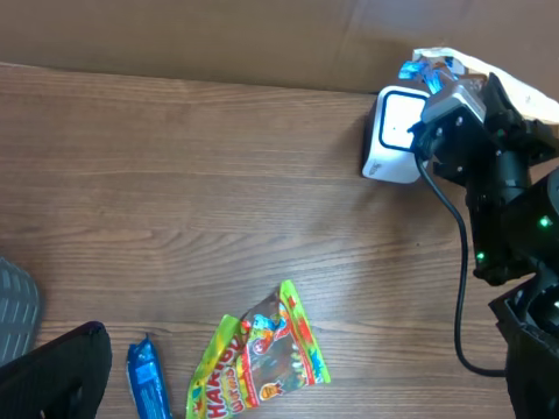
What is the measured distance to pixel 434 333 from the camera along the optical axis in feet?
1.707

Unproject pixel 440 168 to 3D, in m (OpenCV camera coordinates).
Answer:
(0.170, -0.044, 0.387)

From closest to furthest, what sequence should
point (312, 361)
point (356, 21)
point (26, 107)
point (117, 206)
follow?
1. point (312, 361)
2. point (356, 21)
3. point (117, 206)
4. point (26, 107)

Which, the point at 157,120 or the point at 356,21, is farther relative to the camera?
the point at 157,120

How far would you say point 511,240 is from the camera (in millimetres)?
290

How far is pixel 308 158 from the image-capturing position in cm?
59.3

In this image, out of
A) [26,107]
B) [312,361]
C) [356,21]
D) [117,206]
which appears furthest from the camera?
[26,107]

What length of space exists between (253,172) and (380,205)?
0.660 ft

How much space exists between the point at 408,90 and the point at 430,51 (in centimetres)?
13.2

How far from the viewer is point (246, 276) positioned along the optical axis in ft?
1.731

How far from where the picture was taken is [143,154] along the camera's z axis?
1.882 ft

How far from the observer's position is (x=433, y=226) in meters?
0.573

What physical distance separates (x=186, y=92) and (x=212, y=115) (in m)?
0.058

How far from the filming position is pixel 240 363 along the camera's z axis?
0.446 meters

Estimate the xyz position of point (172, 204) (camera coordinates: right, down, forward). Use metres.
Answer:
(-0.151, -0.007, 0.552)

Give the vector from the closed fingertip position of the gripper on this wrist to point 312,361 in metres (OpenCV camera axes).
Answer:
(0.037, 0.158, 0.378)

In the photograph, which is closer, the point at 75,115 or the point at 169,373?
the point at 169,373

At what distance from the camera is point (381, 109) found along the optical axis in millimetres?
540

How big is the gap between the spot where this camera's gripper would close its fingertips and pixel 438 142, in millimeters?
312

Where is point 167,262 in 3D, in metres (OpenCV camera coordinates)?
(-0.152, 0.072, 0.526)

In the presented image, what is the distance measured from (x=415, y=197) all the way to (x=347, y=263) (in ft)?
0.517

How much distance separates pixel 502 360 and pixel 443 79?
0.398 m

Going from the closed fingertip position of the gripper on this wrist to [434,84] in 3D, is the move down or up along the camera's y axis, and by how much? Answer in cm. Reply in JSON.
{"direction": "up", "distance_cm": 17.7}

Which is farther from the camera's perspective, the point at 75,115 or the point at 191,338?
the point at 75,115

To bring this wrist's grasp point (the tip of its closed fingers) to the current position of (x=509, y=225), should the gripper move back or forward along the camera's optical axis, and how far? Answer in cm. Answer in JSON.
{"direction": "forward", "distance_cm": 19.6}

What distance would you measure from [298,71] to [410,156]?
22.6 cm

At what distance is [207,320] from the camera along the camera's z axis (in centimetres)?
50.5
